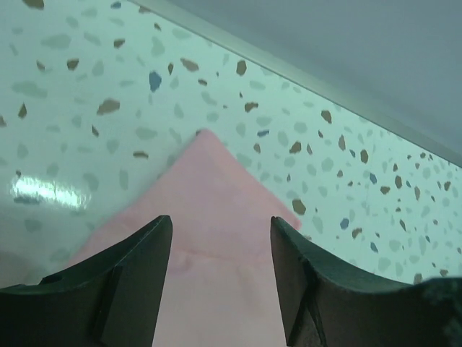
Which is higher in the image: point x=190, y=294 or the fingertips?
In the image, the fingertips appear higher than point x=190, y=294.
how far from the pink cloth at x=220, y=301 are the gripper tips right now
Close to 16.4 cm.
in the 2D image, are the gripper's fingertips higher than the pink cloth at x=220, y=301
Yes.
